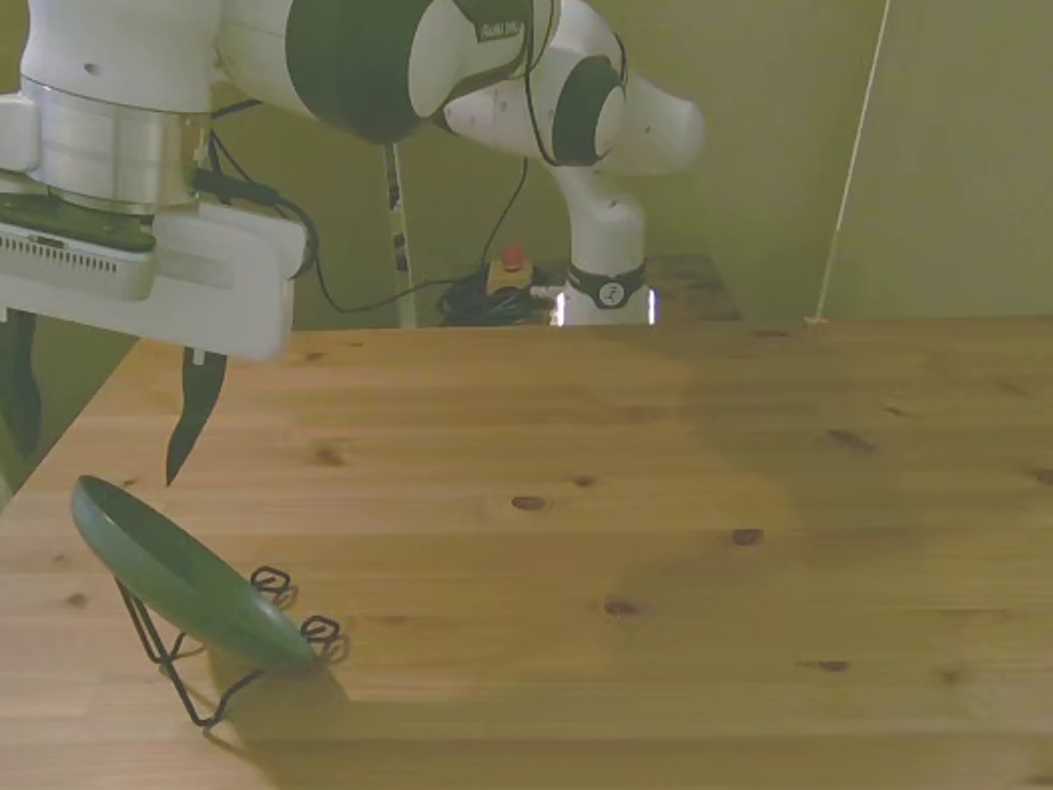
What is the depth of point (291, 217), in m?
0.418
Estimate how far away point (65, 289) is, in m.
0.419
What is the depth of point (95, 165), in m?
0.369
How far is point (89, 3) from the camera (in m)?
0.341
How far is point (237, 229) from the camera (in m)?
0.407
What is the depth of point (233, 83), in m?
0.438
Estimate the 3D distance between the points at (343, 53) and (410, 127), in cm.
5.7
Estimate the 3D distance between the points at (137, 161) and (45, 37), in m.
0.063
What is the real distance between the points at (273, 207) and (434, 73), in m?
0.110
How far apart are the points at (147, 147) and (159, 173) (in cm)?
1.4
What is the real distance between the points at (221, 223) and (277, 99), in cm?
8.0
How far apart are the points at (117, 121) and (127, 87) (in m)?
0.016
